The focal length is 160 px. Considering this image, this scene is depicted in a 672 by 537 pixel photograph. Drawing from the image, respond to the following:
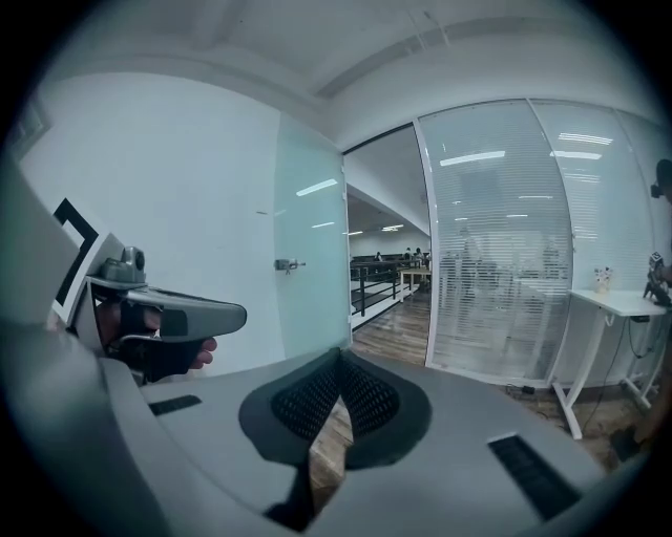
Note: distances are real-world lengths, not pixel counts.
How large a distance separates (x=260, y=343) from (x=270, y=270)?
0.627 metres

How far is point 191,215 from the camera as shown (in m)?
0.806

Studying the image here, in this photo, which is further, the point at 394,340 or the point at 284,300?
the point at 394,340

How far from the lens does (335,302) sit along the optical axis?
69.28 inches

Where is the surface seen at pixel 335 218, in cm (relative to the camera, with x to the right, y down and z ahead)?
(-2.6, -60.8, 178.1)

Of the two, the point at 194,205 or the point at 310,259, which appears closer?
the point at 194,205

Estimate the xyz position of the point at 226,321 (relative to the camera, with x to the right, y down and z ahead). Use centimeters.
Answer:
(-10.2, 4.6, 12.6)

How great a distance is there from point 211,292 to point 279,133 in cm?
155.6

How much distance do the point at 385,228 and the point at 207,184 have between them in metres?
4.150

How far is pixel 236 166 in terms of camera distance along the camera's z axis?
0.997 meters

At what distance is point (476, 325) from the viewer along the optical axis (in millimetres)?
1067

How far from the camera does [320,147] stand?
1.586 metres

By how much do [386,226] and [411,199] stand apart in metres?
1.084

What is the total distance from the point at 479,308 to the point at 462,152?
138.3cm

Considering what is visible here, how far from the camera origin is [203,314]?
10.8 cm

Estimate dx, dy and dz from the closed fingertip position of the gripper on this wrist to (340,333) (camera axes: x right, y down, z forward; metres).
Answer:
(0.043, 0.680, 1.733)

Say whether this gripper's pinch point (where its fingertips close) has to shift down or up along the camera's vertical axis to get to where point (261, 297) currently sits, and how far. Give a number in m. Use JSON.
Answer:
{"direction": "down", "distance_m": 0.156}

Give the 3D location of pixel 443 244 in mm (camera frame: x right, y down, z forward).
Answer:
(923, -234, 1241)

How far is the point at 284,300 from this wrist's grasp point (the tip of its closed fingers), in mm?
1232

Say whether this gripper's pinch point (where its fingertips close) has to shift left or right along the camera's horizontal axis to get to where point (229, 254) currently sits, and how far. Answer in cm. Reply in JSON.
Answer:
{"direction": "left", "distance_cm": 77.3}

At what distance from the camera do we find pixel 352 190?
106.53 inches

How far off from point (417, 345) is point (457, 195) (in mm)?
1767

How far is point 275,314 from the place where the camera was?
131.6cm

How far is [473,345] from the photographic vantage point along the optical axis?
1.073 m

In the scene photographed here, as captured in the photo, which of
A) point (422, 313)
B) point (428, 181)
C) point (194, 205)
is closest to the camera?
point (194, 205)

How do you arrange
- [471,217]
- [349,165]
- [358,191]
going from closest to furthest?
[471,217] < [349,165] < [358,191]

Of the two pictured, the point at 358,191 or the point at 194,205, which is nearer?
the point at 194,205
